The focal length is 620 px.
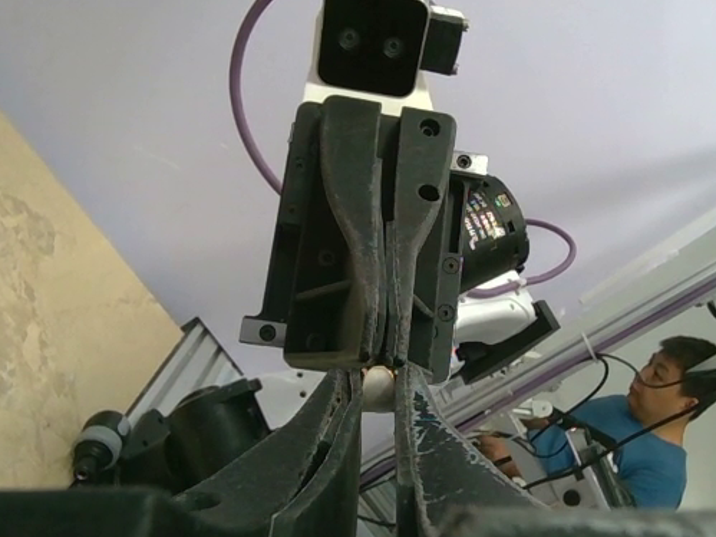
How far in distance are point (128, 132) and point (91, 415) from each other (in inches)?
13.36

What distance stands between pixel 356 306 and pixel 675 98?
2.453 ft

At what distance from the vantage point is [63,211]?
2.342ft

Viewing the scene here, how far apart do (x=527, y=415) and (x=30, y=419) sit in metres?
0.582

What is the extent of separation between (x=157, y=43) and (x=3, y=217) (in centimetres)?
25.1

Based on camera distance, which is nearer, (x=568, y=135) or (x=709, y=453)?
(x=568, y=135)

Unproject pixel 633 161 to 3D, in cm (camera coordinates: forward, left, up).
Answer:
(77.6, -36.0, 13.9)

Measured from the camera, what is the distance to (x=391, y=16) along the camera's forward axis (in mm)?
245

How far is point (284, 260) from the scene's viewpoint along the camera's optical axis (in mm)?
243

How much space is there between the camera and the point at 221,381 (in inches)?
31.38

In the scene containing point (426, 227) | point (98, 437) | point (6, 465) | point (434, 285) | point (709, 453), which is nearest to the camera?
point (426, 227)

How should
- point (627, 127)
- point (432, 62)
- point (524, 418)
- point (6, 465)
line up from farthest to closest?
point (524, 418) > point (627, 127) > point (6, 465) > point (432, 62)

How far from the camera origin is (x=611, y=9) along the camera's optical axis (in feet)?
2.332

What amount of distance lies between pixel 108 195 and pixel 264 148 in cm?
19.8

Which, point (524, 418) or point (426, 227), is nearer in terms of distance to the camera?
point (426, 227)

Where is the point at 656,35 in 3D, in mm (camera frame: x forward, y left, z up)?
(723, -365, 285)

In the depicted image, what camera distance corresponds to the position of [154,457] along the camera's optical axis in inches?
20.63

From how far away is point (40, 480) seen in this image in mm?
496

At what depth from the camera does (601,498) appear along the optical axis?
63.3 centimetres

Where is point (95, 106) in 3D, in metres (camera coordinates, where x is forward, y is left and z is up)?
(0.739, 0.300, 0.186)

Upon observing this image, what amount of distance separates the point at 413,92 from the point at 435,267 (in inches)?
3.31

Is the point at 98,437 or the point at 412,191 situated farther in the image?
the point at 98,437

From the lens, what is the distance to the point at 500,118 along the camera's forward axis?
0.754 metres
